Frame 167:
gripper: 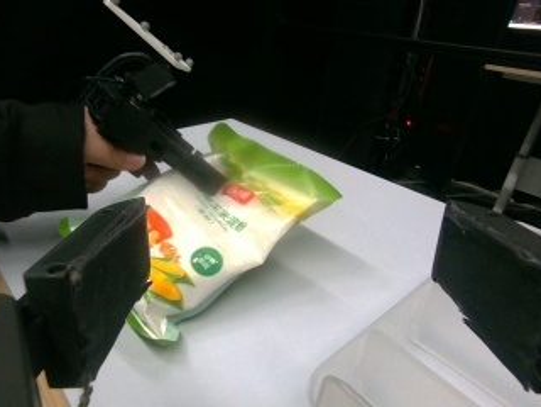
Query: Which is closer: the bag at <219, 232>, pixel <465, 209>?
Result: Pixel <465, 209>.
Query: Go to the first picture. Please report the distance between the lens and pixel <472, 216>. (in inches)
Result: Approx. 3.5 inches.
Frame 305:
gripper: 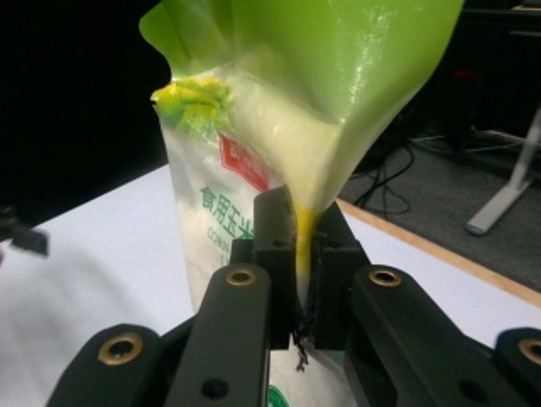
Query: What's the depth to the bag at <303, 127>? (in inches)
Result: Approx. 3.4 inches.
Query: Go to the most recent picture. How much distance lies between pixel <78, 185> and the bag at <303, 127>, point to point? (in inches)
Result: Approx. 31.2 inches.
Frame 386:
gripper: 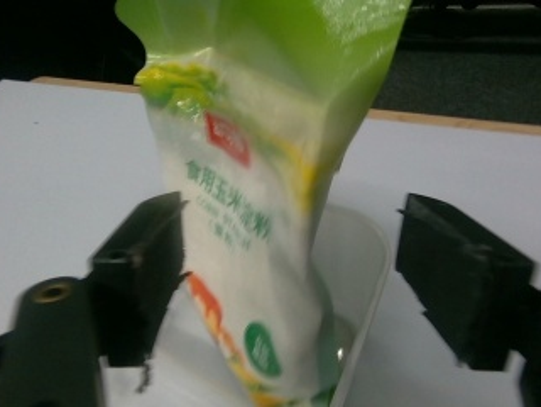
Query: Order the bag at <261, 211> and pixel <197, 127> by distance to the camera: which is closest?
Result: The bag at <261, 211>.
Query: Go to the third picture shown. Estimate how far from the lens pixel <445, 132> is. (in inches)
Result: Approx. 13.3 inches.
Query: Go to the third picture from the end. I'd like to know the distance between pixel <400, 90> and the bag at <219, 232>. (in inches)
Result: Approx. 80.3 inches.
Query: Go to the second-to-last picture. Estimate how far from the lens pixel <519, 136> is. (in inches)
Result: Approx. 78.4 inches.
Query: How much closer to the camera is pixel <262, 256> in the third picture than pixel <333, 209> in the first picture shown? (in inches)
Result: 13.4 inches.
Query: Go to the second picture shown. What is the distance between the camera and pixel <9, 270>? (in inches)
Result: Approx. 20.2 inches.
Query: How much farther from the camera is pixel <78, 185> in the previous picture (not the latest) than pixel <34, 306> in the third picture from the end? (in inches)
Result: 27.5 inches.
